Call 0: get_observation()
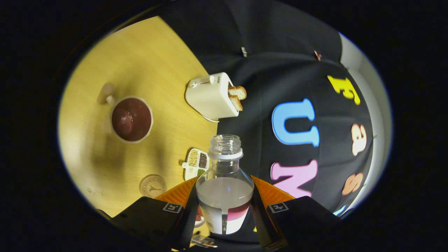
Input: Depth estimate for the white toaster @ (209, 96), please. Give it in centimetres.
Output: approximately 37 centimetres
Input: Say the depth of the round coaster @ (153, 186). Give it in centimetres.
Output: approximately 23 centimetres
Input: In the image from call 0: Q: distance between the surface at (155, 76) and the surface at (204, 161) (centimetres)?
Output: approximately 42 centimetres
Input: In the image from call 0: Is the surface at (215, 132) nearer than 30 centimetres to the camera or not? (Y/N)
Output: N
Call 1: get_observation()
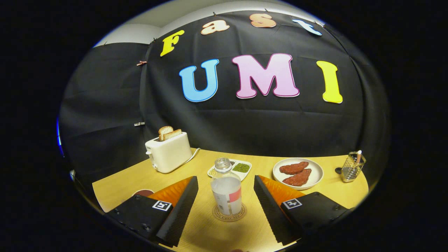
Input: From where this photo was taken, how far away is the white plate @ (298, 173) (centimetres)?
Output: approximately 34 centimetres
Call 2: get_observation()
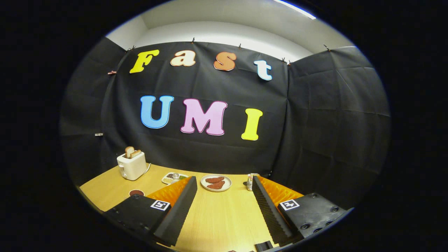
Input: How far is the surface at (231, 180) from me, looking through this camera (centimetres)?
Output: approximately 73 centimetres
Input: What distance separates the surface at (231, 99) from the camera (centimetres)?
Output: approximately 90 centimetres
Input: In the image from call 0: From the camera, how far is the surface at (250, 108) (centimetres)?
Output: approximately 71 centimetres
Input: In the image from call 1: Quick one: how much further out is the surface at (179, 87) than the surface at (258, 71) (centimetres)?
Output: approximately 22 centimetres
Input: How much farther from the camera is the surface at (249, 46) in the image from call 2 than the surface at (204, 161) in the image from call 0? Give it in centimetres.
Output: 42 centimetres
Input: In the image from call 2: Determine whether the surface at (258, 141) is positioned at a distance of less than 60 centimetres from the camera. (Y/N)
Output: N
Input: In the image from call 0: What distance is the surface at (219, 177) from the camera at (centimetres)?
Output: approximately 10 centimetres
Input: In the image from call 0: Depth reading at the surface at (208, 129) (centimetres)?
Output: approximately 57 centimetres
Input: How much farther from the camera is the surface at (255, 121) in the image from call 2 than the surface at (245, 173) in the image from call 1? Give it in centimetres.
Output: 54 centimetres
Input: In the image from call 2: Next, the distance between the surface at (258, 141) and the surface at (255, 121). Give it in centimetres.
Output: approximately 20 centimetres
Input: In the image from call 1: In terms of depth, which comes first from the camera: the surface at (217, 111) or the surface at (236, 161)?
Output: the surface at (236, 161)
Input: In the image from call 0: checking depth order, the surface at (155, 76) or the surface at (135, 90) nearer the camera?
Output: the surface at (135, 90)
